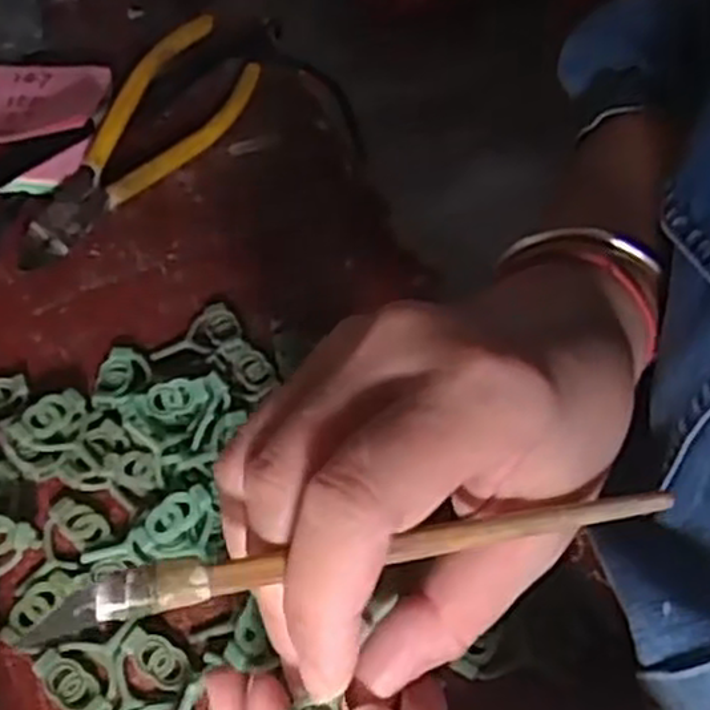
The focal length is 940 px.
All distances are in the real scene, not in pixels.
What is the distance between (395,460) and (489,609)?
6.1 centimetres

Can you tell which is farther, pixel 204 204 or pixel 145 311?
pixel 204 204

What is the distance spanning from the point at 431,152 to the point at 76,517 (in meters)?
1.310

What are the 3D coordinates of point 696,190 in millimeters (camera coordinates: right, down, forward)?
(98, -47, 274)

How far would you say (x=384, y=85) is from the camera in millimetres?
1673

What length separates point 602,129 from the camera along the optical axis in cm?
38.5

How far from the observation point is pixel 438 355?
20.9 cm

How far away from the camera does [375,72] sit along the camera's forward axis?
5.480ft

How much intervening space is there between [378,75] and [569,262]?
1448 millimetres

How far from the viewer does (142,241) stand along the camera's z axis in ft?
1.324

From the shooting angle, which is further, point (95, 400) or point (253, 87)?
point (253, 87)

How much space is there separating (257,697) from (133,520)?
0.397ft

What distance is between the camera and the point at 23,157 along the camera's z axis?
39.2cm

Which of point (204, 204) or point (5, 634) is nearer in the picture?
point (5, 634)

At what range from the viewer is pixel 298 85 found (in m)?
0.462

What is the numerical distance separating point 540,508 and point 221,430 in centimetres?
14.5

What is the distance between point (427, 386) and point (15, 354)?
0.219 metres

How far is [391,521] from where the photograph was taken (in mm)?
190

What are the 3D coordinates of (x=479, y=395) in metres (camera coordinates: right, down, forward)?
(0.026, 0.009, 0.202)

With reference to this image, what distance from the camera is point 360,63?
167.3 centimetres

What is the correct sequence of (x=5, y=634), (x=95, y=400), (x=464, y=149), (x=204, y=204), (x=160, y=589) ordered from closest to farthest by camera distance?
(x=160, y=589) < (x=5, y=634) < (x=95, y=400) < (x=204, y=204) < (x=464, y=149)

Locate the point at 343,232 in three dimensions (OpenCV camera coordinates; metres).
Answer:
(-0.005, -0.055, 0.420)

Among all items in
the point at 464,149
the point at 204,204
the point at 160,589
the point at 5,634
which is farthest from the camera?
the point at 464,149
